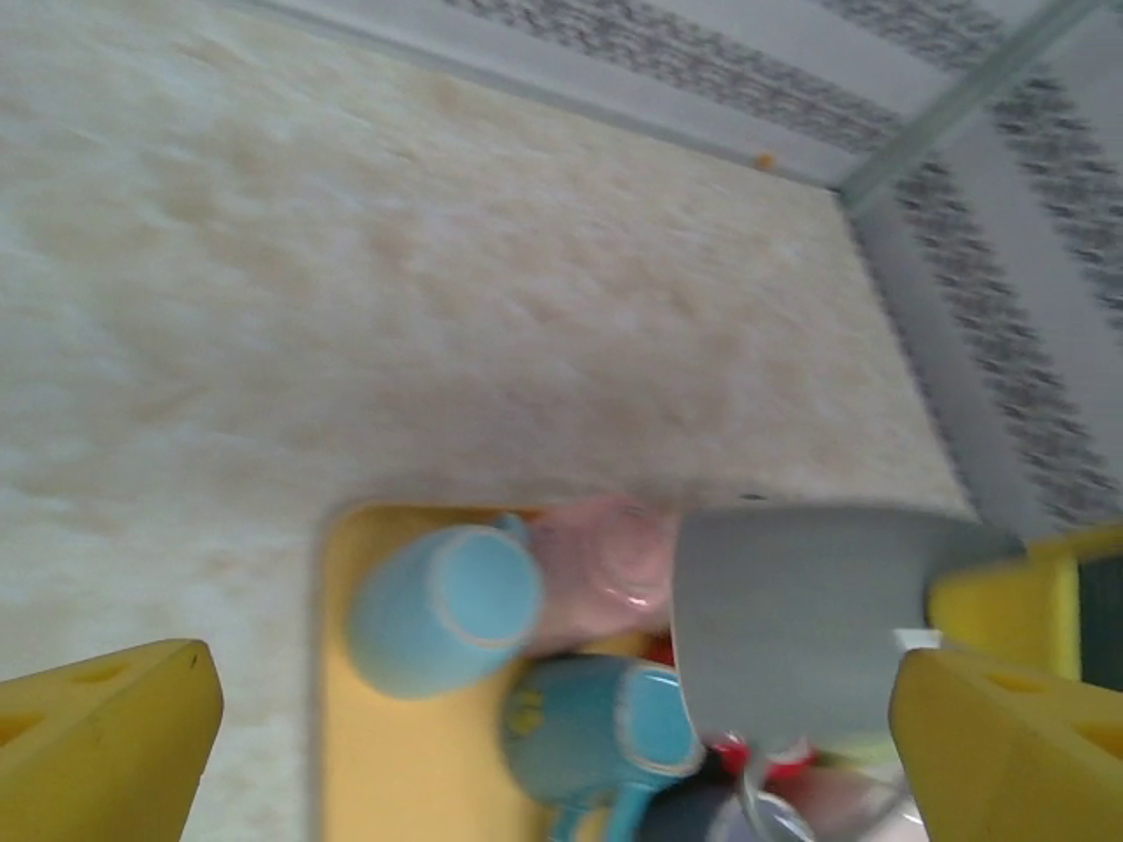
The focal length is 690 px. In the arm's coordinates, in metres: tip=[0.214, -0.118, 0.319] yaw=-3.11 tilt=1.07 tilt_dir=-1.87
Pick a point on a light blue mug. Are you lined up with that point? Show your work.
Light blue mug: at (599, 732)
Where the gripper would land if lowered vertically: (221, 776)
Offset right in the image ≈ 0.152 m
Offset up in the image ≈ 0.022 m
Image right, in the arm's axes = (cos(yaw), sin(yaw)) = (cos(-3.11), sin(-3.11)) = (-1.000, -0.032)
Image up, in the arm's axes = (-sin(yaw), cos(yaw)) = (0.032, -1.000)
Move = offset right · image right + offset up · image up = 0.152 · (-1.000, -0.032) + 0.022 · (0.032, -1.000) = (-0.151, -0.027) m
Target = tip + move = (0.214, -0.118) + (-0.151, -0.027) = (0.063, -0.145) m
Length of the move = √((-0.151)² + (-0.027)²) = 0.153 m
Lined up (within 0.02 m)? 0.153 ≥ 0.02, so no
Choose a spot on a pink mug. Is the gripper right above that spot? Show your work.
Pink mug: at (602, 551)
Where the gripper would land if lowered vertically: (221, 776)
Offset right in the image ≈ 0.139 m
Offset up in the image ≈ 0.104 m
Image right, in the arm's axes = (cos(yaw), sin(yaw)) = (cos(-3.11), sin(-3.11)) = (-1.000, -0.032)
Image up, in the arm's axes = (-sin(yaw), cos(yaw)) = (0.032, -1.000)
Move = offset right · image right + offset up · image up = 0.139 · (-1.000, -0.032) + 0.104 · (0.032, -1.000) = (-0.136, -0.108) m
Target = tip + move = (0.214, -0.118) + (-0.136, -0.108) = (0.078, -0.226) m
Length of the move = √((-0.136)² + (-0.108)²) = 0.174 m
Lined up (within 0.02 m)? 0.174 ≥ 0.02, so no
